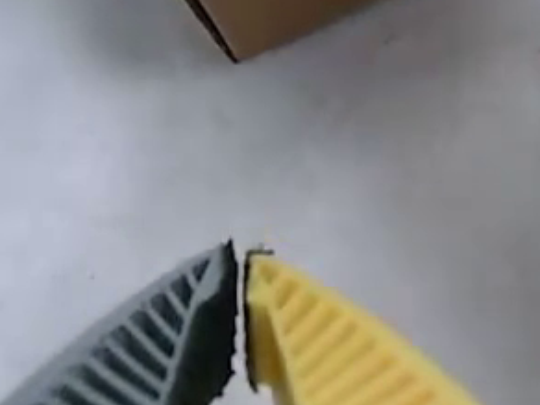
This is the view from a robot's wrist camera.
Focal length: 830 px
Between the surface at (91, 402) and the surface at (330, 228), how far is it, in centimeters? Estimated: 9.3 centimeters.
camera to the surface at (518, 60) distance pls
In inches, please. It's about 7.3 inches away.
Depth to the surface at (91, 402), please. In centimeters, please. Its depth is about 9.7 centimeters.
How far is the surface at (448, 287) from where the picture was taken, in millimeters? 170 millimeters.
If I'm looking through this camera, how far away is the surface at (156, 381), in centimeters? 10.2 centimeters from the camera.
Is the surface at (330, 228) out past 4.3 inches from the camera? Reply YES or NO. YES
